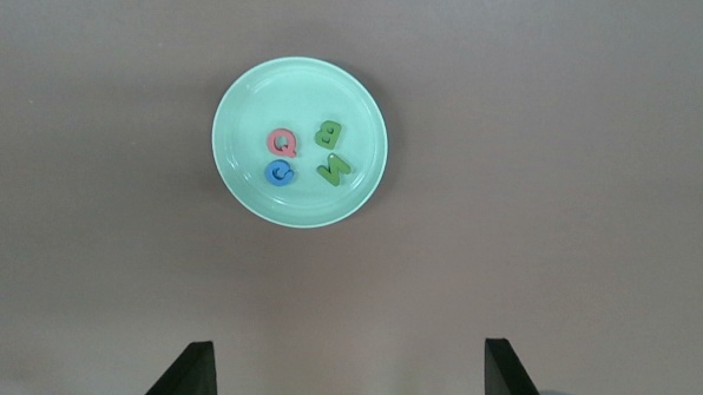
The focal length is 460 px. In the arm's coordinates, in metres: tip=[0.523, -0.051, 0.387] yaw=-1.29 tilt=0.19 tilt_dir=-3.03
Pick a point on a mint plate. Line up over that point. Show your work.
Mint plate: pixel (261, 97)
Spot straight below the gripper: (377, 135)
Gap right in the picture: about -0.132 m
Gap up in the picture: about 0.043 m
Picture right, in the arm's axes = (cos(yaw), sin(yaw)) = (cos(-1.29), sin(-1.29)) = (0.277, -0.961)
Picture up, in the arm's axes = (-sin(yaw), cos(yaw)) = (0.961, 0.277)
Move = gap right * picture right + gap up * picture up = -0.132 * (0.277, -0.961) + 0.043 * (0.961, 0.277) = (0.005, 0.139) m
Goal = tip + move = (0.523, -0.051) + (0.005, 0.139) = (0.528, 0.088) m
Distance to move = sqrt(0.005^2 + 0.139^2) = 0.139 m
Lined up to begin with (within 0.02 m)? 0.139 >= 0.02, so no
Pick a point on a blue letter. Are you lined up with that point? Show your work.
Blue letter: pixel (280, 173)
Spot straight below the gripper: (377, 135)
Gap right in the picture: about -0.116 m
Gap up in the picture: about -0.047 m
Picture right, in the arm's axes = (cos(yaw), sin(yaw)) = (cos(-1.29), sin(-1.29)) = (0.277, -0.961)
Picture up, in the arm's axes = (-sin(yaw), cos(yaw)) = (0.961, 0.277)
Move = gap right * picture right + gap up * picture up = -0.116 * (0.277, -0.961) + (-0.047) * (0.961, 0.277) = (-0.077, 0.098) m
Goal = tip + move = (0.523, -0.051) + (-0.077, 0.098) = (0.446, 0.047) m
Distance to move = sqrt((-0.077)^2 + 0.098^2) = 0.125 m
Lined up (within 0.02 m)? 0.125 >= 0.02, so no
